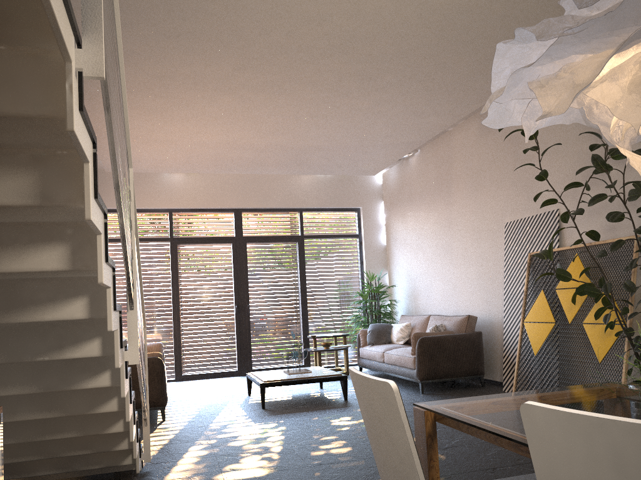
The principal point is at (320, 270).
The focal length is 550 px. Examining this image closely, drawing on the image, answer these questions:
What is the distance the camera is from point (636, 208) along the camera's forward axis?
4.90m

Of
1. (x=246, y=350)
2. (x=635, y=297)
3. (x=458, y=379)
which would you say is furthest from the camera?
(x=246, y=350)

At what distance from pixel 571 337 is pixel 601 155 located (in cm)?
176

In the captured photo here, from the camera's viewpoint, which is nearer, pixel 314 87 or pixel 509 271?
pixel 314 87

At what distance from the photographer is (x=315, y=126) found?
708cm

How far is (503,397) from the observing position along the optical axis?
230 centimetres

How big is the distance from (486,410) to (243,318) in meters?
7.81

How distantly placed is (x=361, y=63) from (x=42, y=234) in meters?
4.10

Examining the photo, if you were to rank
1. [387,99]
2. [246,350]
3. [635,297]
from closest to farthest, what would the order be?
[635,297]
[387,99]
[246,350]

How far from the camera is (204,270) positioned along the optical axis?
956 cm

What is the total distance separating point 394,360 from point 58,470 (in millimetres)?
4608

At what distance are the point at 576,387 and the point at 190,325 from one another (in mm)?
7756

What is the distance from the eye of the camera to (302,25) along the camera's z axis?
14.8 ft

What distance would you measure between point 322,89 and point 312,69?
0.51 metres

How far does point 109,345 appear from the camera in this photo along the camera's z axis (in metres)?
2.47

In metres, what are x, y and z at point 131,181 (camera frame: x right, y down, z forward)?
(-0.96, -0.45, 2.82)

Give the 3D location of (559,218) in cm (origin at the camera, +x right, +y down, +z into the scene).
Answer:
(252, -55, 584)

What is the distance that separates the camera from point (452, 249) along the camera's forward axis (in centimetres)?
799

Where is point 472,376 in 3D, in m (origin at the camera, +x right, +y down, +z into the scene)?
(1.89, 1.33, 6.91)

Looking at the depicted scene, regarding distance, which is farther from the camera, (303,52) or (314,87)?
(314,87)

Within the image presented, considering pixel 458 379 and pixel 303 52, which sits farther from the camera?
pixel 458 379

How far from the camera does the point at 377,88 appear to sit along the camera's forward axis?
233 inches

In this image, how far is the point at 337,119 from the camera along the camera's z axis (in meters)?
6.86
